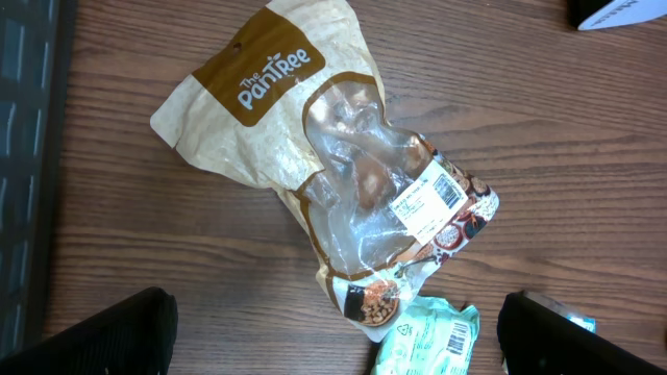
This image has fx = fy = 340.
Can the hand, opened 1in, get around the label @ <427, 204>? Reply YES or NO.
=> NO.
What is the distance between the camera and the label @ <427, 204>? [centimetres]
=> Around 23.3cm.
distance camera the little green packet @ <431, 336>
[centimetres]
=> Around 25.8cm.
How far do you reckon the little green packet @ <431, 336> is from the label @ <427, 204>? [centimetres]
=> Around 10.6cm.
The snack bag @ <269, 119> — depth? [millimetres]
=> Around 199mm.
